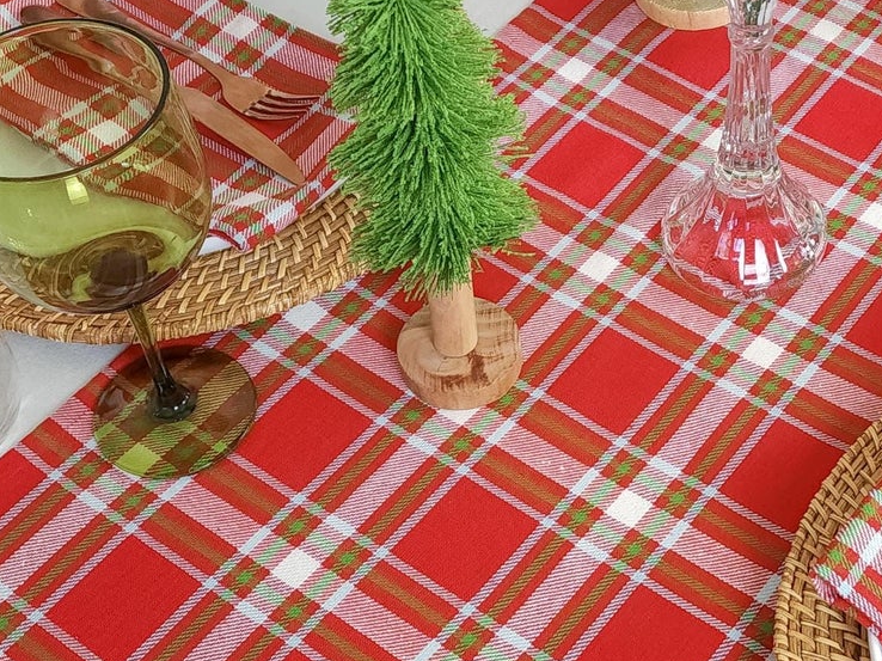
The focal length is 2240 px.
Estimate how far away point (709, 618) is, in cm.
89.6
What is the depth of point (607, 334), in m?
0.998
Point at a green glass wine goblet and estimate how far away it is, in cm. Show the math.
Location: (92, 215)
Edges: (13, 35), (202, 469)
Span in the image = √((202 - 13)² + (469 - 35)²) = 473 px
Actual span ≈ 19.0 cm
Depth = focal length · actual span / span in the image = 2240 · 19.0 / 473 = 90.0 cm
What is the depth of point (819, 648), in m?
0.862
